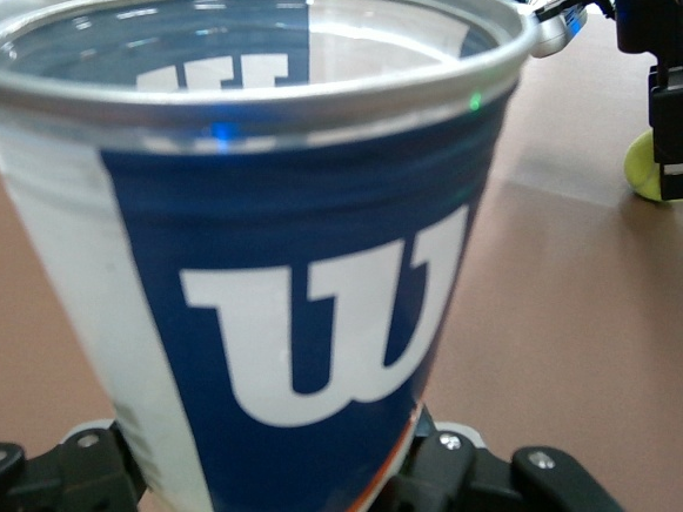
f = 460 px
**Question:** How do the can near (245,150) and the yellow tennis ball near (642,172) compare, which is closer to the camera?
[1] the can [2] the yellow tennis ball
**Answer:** [1] the can

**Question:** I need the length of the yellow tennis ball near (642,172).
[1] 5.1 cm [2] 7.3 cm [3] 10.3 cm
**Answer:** [1] 5.1 cm

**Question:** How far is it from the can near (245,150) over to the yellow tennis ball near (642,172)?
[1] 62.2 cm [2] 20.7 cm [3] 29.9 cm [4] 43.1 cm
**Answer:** [4] 43.1 cm

